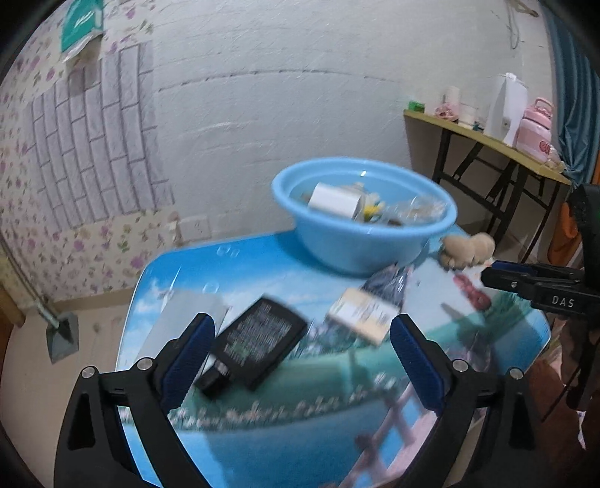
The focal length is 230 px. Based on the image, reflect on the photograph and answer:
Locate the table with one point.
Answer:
[285,413]

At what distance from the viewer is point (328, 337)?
21.9 centimetres

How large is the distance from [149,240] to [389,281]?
857 mm

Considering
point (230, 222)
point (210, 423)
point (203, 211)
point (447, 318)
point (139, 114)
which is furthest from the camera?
point (230, 222)

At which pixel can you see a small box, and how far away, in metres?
(362, 315), 0.212 metres

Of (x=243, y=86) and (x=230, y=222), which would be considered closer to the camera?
(x=243, y=86)

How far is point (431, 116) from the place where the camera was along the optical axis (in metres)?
0.602

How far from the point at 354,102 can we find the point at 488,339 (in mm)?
782

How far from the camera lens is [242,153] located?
68.3cm

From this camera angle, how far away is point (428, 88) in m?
0.669

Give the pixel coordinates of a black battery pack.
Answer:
[259,344]

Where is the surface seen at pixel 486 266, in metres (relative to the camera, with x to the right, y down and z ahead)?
(0.314, 0.026, 0.299)

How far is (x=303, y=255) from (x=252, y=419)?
22.3 cm

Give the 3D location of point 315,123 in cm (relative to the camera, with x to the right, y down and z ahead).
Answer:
(4.6, -42.6, 68.6)

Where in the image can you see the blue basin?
(364, 214)

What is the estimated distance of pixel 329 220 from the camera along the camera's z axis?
0.211 metres

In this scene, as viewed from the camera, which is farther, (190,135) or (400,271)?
(190,135)

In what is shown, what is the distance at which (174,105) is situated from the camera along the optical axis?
51.1 centimetres

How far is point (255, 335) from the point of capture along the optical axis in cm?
19.5

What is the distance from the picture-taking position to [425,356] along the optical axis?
7.2cm

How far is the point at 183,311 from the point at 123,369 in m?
0.107
